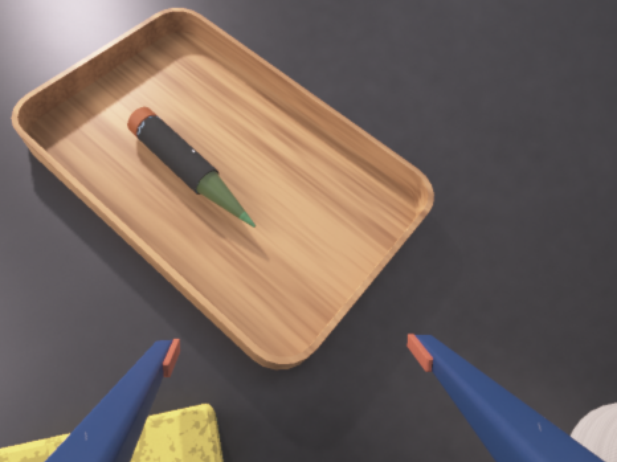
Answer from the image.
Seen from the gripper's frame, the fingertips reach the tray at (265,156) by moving 0.9 cm to the left, 6.1 cm up and 10.9 cm forward.
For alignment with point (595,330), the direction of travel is right.
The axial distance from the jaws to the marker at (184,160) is 8.4 cm.
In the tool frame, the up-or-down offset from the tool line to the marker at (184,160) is 6.0 cm up.
